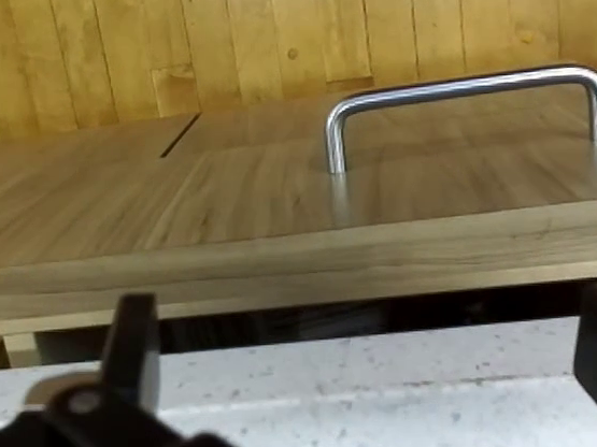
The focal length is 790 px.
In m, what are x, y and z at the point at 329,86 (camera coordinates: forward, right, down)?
(1.063, 0.039, -0.182)

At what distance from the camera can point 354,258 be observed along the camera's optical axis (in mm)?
271

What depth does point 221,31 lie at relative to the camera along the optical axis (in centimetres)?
105.4

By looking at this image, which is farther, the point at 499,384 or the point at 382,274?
the point at 382,274

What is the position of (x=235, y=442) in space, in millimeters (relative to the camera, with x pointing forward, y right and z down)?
(227, -19, 64)

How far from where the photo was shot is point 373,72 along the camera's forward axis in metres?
1.052

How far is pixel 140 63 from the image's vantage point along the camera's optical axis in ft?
3.529

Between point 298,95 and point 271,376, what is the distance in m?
0.864

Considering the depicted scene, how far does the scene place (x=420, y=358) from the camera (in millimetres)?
233

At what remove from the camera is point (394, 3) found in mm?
1024

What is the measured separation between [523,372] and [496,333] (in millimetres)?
24

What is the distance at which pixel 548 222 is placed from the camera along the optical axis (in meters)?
0.269

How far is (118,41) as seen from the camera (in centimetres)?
106.8

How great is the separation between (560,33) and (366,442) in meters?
0.896

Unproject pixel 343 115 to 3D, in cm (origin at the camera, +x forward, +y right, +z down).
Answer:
(32.1, 1.8, -4.3)

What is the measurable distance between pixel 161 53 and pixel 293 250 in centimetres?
85.5

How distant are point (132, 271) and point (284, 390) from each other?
0.080m

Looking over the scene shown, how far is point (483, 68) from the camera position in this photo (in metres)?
1.037

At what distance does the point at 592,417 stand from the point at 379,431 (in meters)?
0.057
